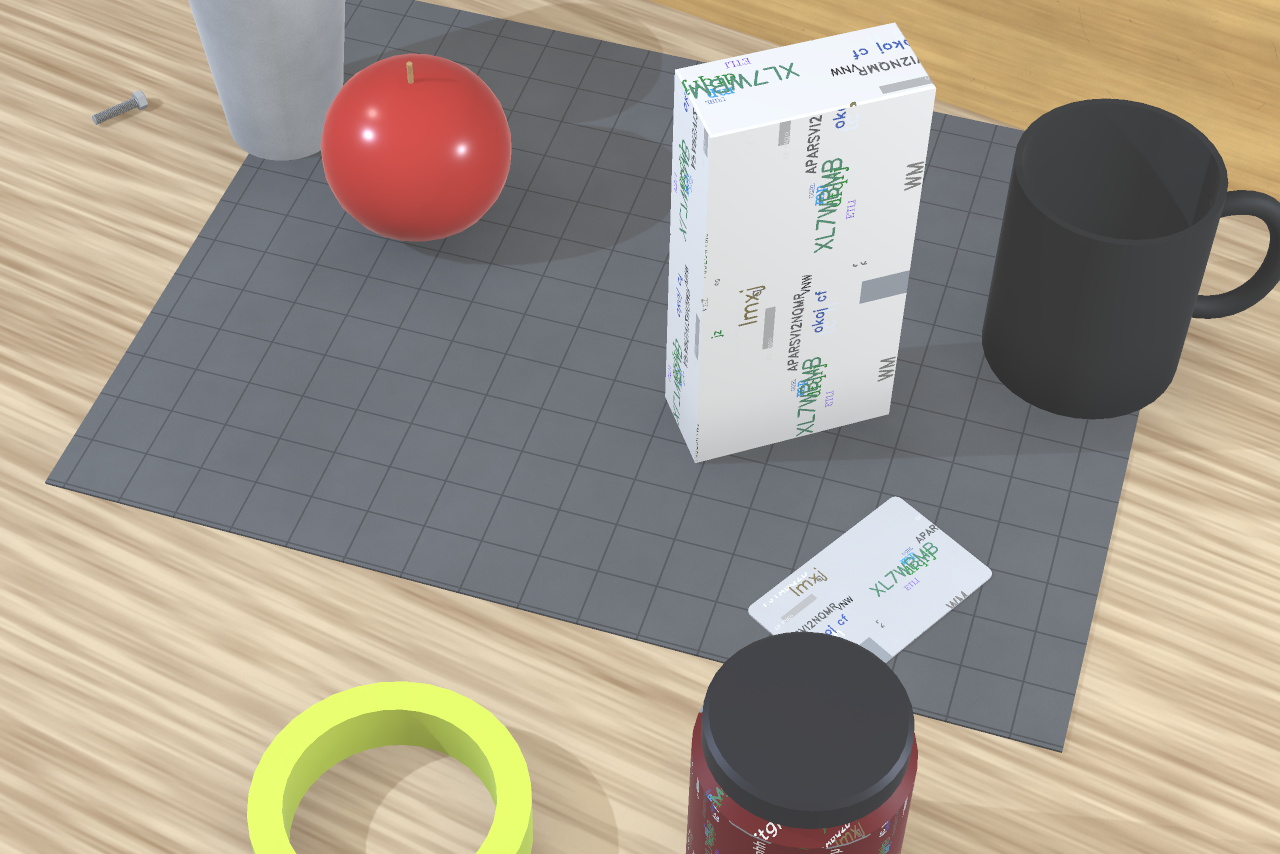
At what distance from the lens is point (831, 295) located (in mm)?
887

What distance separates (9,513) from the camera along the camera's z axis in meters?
0.92

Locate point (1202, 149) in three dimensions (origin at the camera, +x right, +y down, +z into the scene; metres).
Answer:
(0.226, -0.112, 0.919)

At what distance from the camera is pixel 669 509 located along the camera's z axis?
92.4cm

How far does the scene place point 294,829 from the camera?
82.8 centimetres

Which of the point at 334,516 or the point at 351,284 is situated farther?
the point at 351,284

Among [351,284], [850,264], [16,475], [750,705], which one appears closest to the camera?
[750,705]

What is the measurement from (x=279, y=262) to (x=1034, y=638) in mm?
371

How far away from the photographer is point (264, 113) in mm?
1027

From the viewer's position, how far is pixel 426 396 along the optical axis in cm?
96.2

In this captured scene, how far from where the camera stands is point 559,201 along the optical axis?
3.406ft

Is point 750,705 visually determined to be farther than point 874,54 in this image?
No

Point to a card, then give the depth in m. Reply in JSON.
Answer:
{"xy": [875, 583], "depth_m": 0.900}

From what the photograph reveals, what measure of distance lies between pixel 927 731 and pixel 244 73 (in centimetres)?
41.9

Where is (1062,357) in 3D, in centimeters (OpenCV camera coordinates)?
(17.3, -2.8, 93.3)

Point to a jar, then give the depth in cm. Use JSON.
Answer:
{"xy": [802, 752], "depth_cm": 72.9}

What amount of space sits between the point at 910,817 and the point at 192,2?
46.6 centimetres

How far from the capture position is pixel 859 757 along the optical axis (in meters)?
0.73

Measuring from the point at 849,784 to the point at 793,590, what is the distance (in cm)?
18.3
